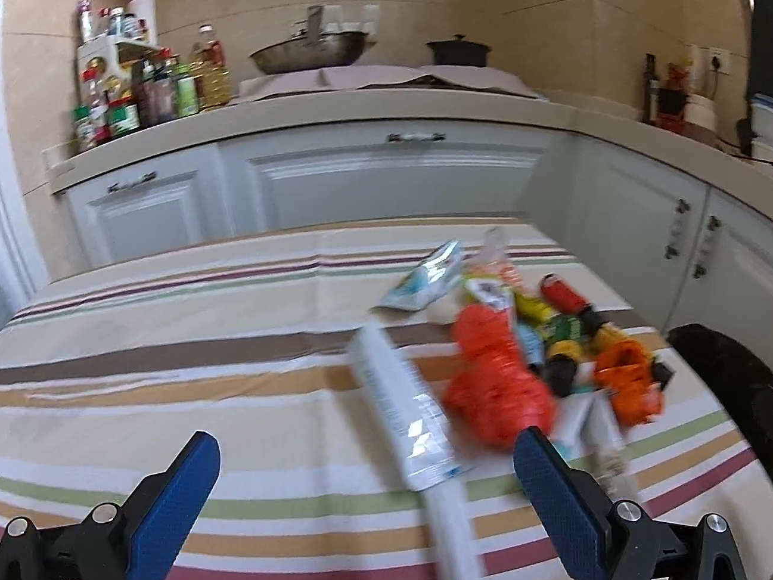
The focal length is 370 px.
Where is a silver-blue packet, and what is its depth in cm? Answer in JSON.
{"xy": [426, 282], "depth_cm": 29.0}
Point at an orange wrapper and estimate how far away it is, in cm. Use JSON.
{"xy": [629, 381], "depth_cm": 17.7}
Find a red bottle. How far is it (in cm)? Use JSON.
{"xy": [563, 294], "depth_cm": 27.4}
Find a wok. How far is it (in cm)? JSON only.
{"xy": [309, 52], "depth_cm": 66.5}
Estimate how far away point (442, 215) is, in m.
0.781
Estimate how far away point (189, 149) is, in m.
0.592
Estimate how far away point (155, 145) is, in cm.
56.6
